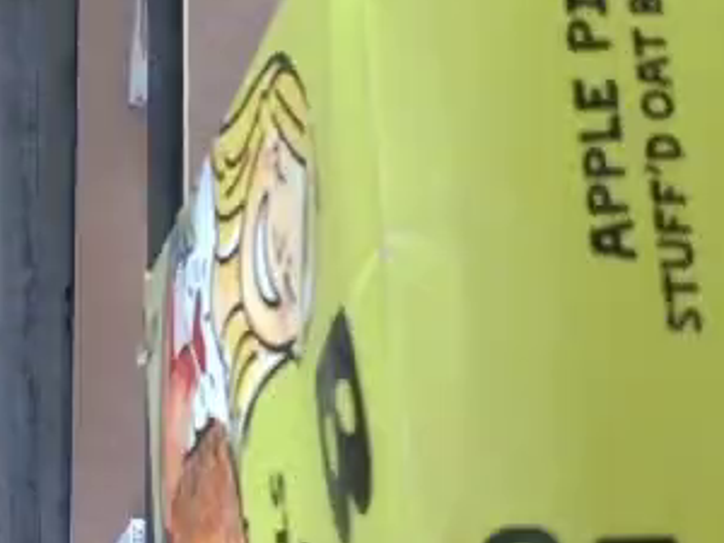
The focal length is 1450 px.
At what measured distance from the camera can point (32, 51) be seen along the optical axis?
41.50 inches

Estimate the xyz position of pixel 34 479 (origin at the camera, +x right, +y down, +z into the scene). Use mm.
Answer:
(-223, 141, 970)

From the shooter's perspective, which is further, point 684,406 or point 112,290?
point 112,290

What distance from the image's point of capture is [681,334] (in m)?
0.121

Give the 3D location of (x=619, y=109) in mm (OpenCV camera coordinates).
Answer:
(21, -13, 127)

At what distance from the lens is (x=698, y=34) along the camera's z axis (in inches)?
5.13

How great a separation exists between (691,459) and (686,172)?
0.078ft

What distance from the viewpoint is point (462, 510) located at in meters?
0.120

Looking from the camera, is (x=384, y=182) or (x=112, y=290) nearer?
(x=384, y=182)

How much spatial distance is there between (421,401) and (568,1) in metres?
0.038

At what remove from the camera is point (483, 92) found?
0.414ft

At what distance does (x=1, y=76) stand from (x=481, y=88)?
3.164 ft

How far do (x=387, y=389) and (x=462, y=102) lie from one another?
25mm

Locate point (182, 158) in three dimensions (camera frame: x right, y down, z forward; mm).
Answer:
(-36, -23, 290)

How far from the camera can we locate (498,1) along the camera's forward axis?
12.9cm

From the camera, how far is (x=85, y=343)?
93.3cm

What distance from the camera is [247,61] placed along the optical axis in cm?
29.2

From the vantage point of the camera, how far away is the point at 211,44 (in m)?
0.293
